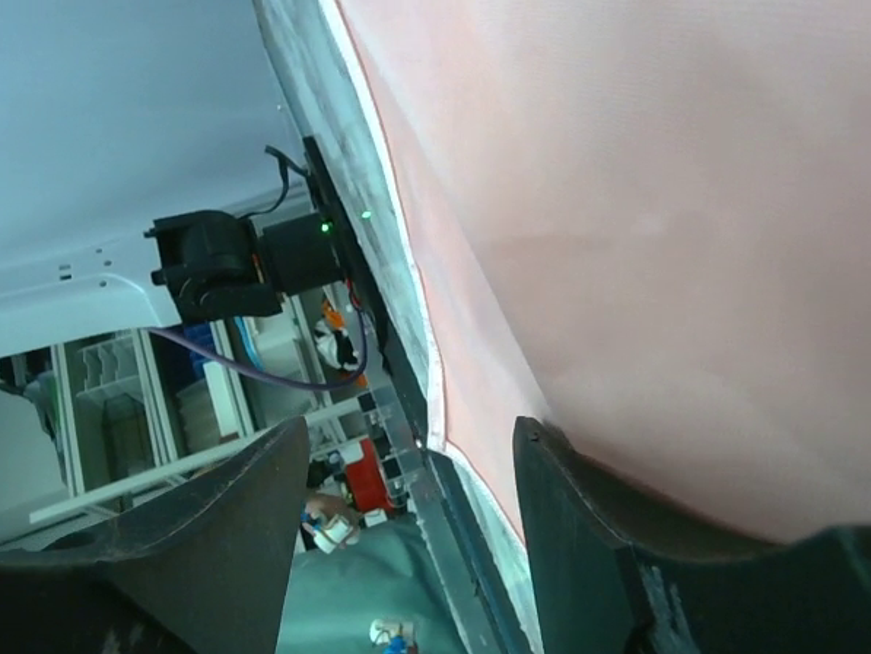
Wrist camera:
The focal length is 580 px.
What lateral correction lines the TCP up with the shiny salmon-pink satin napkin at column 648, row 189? 3.5 cm to the right
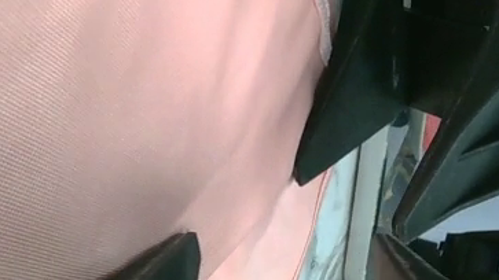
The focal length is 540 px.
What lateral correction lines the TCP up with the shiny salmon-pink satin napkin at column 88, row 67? 3.2 cm to the left
